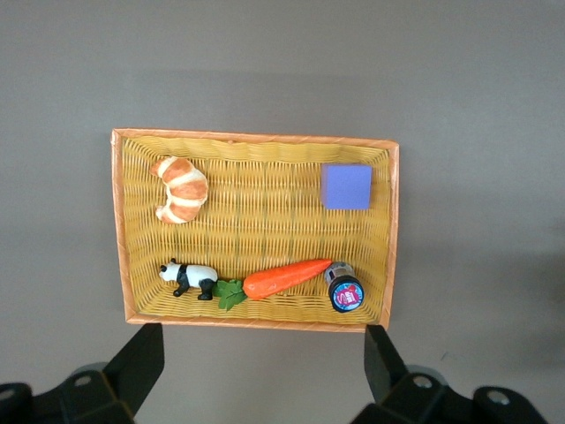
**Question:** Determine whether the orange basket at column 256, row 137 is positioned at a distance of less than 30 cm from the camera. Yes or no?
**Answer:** no

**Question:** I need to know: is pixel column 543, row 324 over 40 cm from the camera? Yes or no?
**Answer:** yes

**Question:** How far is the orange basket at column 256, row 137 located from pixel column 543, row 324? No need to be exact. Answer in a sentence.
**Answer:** As the crow flies, the orange basket at column 256, row 137 to pixel column 543, row 324 is 58 cm.

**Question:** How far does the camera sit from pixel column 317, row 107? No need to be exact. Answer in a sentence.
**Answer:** Seen from the camera, pixel column 317, row 107 lies at a depth of 52 cm.

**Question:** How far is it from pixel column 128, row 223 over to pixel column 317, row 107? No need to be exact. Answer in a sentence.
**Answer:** The straight-line distance between pixel column 128, row 223 and pixel column 317, row 107 is 33 cm.

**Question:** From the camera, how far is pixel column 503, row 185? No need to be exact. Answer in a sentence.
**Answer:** The camera is separated from pixel column 503, row 185 by 54 cm.

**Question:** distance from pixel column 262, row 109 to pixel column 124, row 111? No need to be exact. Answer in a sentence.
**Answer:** Pixel column 124, row 111 lies at a distance from pixel column 262, row 109 of about 21 cm.

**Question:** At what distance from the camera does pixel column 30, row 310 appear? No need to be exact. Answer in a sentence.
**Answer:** Measured from the camera, pixel column 30, row 310 is 57 cm away.

